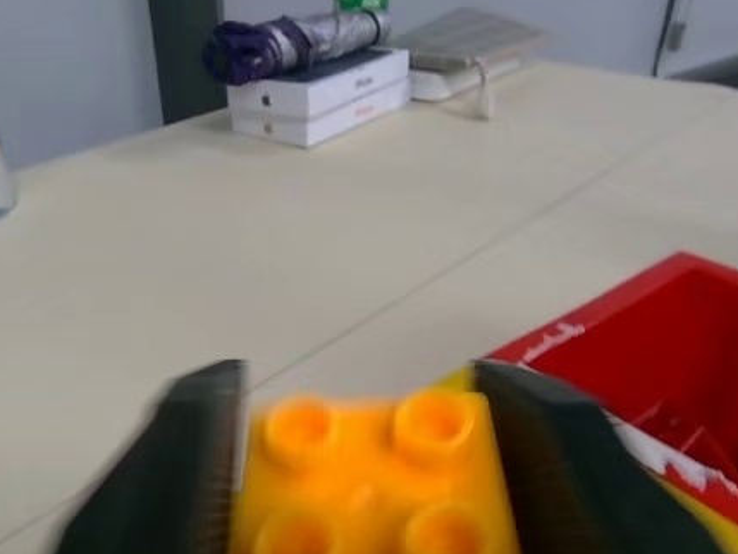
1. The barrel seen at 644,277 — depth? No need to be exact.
no barrel in this image
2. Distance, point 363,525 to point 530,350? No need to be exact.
6 inches
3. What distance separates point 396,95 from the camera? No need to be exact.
28 inches
